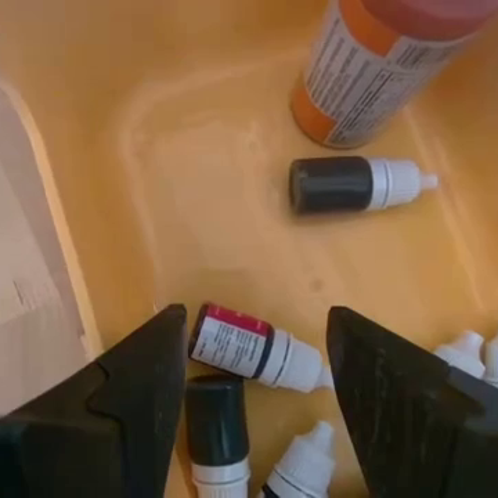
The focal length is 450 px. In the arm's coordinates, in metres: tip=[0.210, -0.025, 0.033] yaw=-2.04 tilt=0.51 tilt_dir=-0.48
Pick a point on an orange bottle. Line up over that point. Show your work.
Orange bottle: at (390, 40)
Spot straight below the gripper: (253, 324)
Gap right in the image: about 0.028 m
Gap up in the image: about 0.064 m
Image right, in the arm's axes = (cos(yaw), sin(yaw)) = (cos(-2.04), sin(-2.04)) = (-0.452, -0.892)
Image up, in the arm's axes = (-sin(yaw), cos(yaw)) = (0.892, -0.452)
Move = gap right * image right + gap up * image up = 0.028 * (-0.452, -0.892) + 0.064 * (0.892, -0.452) = (0.044, -0.054) m
Target = tip + move = (0.210, -0.025) + (0.044, -0.054) = (0.254, -0.079) m
Distance to move = sqrt(0.044^2 + (-0.054)^2) = 0.070 m
Already lined up (within 0.02 m)? 0.070 >= 0.02, so no
